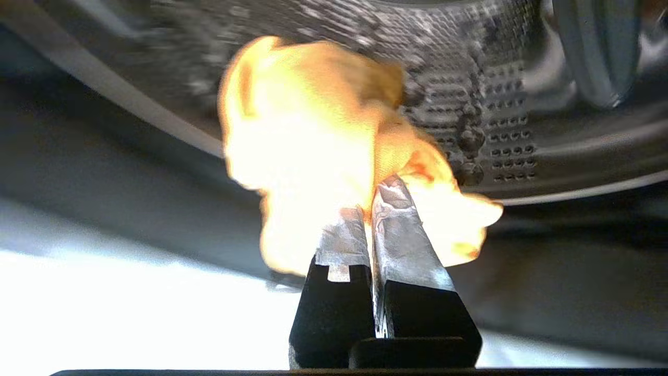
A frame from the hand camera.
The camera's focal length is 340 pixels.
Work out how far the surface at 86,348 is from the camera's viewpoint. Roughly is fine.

About 0.59 meters.

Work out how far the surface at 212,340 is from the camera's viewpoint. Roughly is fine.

About 0.60 meters.

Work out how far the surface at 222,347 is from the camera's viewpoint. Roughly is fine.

About 0.60 meters.

